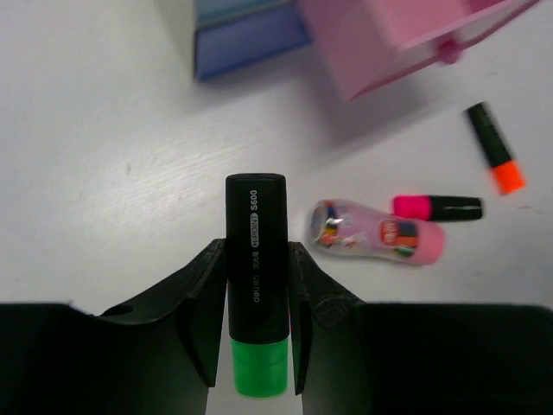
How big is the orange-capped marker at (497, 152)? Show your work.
True span ≈ 10.5 cm
Opposite edges: (475, 105), (515, 190)
Span in pixels = √((515 - 475)² + (190 - 105)²) = 94 px
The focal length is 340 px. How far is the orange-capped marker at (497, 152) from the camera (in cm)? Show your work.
Depth = focal length × true span / span in pixels = 340 × 10.5 / 94 = 38.0 cm
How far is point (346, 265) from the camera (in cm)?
33.2
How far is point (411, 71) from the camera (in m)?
0.269
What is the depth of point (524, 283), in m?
0.377
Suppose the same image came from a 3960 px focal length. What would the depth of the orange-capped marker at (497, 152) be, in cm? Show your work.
Depth = focal length × true span / span in pixels = 3960 × 10.5 / 94 = 442.3 cm
